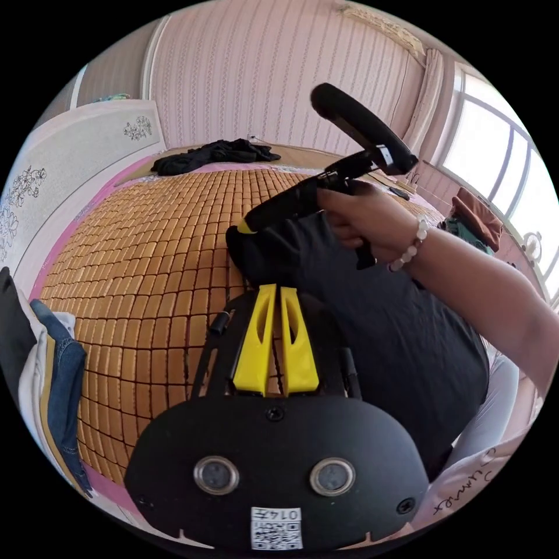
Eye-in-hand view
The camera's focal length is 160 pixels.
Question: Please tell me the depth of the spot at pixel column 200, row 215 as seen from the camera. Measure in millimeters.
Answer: 362mm.

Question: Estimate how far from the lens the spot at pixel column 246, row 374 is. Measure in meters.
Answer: 0.063m.

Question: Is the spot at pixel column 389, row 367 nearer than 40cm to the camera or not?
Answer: Yep.

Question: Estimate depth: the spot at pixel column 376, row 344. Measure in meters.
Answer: 0.218m.

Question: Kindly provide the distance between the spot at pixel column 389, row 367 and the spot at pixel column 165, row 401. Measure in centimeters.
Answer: 30.9cm.

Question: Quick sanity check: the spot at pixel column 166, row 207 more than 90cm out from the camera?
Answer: Nope.

